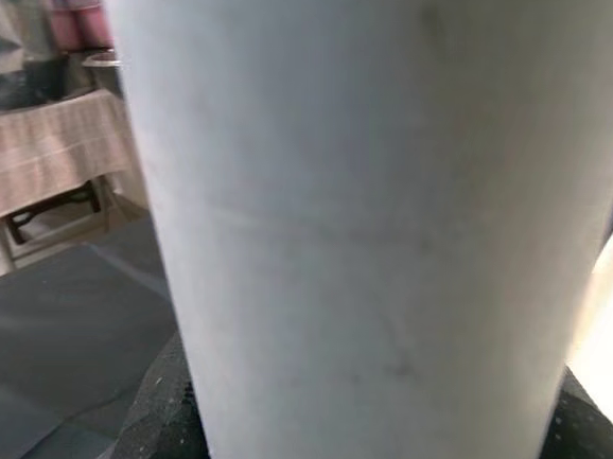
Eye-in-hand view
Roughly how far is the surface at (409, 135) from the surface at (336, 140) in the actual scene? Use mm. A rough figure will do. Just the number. 7
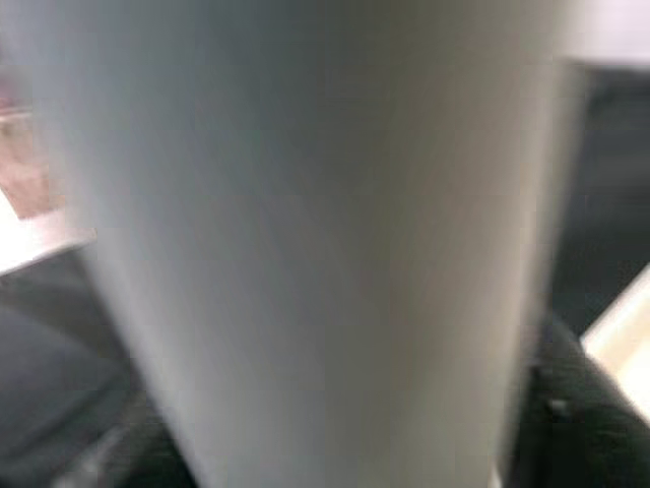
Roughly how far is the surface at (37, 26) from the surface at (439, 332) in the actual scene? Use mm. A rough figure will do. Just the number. 53
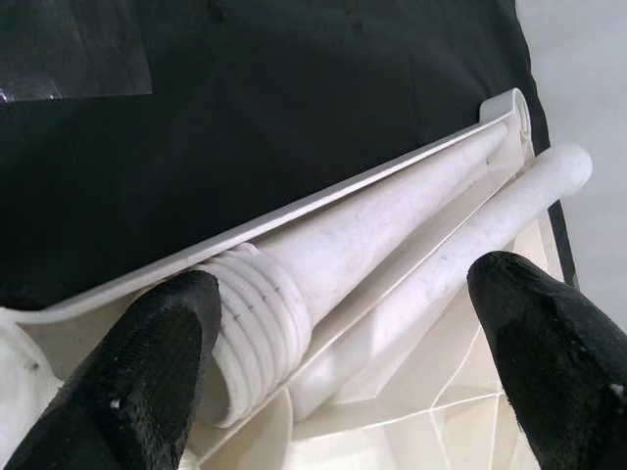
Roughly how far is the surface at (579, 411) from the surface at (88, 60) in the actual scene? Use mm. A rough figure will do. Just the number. 156
